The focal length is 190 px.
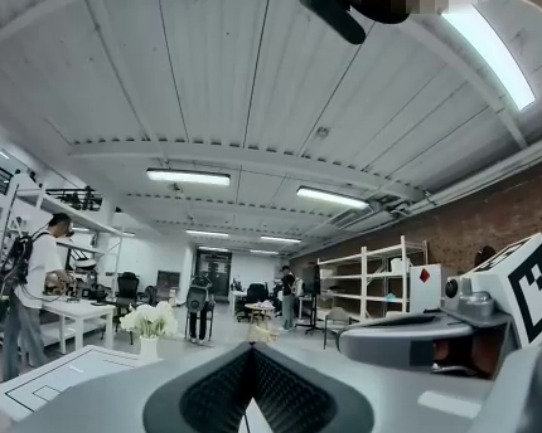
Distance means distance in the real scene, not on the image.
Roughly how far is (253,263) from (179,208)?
94.57 inches

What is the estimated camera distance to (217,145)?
7.980ft

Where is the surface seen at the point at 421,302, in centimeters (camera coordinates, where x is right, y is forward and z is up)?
(219.8, 219.2, -113.3)

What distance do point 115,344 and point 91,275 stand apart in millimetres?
1153

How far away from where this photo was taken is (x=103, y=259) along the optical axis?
256.7 centimetres

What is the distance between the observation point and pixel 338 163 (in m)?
2.781

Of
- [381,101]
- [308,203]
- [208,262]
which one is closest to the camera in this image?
[381,101]

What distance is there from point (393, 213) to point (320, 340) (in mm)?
3005

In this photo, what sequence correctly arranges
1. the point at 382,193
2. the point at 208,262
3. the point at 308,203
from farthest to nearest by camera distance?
the point at 208,262, the point at 308,203, the point at 382,193

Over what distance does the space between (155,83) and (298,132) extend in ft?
5.310

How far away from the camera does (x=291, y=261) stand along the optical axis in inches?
206.51

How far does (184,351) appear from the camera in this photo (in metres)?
2.268

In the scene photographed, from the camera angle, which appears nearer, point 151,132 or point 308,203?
point 151,132

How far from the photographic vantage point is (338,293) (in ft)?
14.004

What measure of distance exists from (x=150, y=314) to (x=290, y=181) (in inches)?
119.64

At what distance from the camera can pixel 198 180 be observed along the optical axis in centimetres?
256.8

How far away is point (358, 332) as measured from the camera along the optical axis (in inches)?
4.86

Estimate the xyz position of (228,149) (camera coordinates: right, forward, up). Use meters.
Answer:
(-0.541, 2.451, 0.903)

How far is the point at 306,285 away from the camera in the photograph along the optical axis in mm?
4492

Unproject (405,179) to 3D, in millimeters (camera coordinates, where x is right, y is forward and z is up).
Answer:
(2275, 2960, 690)

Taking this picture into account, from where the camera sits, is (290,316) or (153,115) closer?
(153,115)

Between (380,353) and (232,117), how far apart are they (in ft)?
7.646

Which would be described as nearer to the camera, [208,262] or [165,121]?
[165,121]
